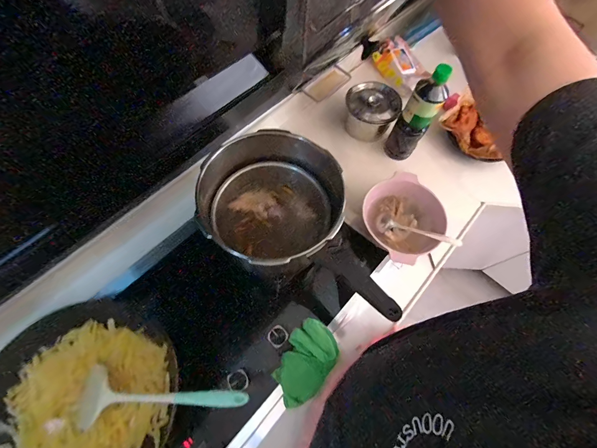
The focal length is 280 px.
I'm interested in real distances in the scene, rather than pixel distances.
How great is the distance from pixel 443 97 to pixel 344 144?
11.19 inches

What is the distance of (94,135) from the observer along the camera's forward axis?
2.203 ft

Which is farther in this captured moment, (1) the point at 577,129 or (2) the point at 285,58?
(2) the point at 285,58

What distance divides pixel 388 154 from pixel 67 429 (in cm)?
88.8

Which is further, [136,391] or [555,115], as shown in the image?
[136,391]

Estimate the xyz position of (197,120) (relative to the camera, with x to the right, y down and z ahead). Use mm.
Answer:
(-276, -283, 773)

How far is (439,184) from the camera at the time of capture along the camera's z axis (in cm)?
85.5

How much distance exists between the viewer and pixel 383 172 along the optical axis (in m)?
0.85

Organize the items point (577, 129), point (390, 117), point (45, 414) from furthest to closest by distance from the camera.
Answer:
1. point (390, 117)
2. point (45, 414)
3. point (577, 129)

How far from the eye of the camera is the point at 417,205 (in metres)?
0.68

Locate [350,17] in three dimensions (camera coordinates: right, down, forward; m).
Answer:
(0.116, -0.459, 0.631)

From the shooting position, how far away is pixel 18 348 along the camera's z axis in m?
0.47

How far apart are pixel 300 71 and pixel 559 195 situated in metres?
0.63

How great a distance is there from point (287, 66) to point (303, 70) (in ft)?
0.13

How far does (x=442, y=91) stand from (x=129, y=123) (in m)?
0.75

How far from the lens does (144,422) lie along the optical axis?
0.47m

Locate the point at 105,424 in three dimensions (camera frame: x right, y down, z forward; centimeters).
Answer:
(-31.2, 32.5, 45.9)

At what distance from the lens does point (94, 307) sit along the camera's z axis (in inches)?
20.39

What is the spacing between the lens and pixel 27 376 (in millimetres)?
465

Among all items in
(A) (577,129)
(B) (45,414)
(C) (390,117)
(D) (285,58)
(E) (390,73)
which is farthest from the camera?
(E) (390,73)

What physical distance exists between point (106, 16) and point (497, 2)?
714mm

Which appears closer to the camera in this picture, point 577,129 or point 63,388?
point 577,129

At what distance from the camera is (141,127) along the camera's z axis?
0.73m
